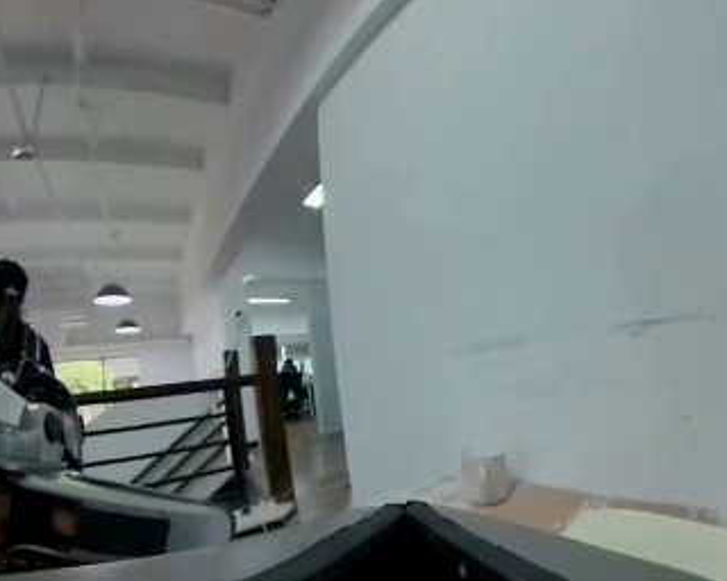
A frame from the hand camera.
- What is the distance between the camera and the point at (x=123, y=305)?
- The camera is 5.15 metres from the point at (x=123, y=305).
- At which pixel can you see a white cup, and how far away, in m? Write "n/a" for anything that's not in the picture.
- (x=485, y=480), 0.50 metres
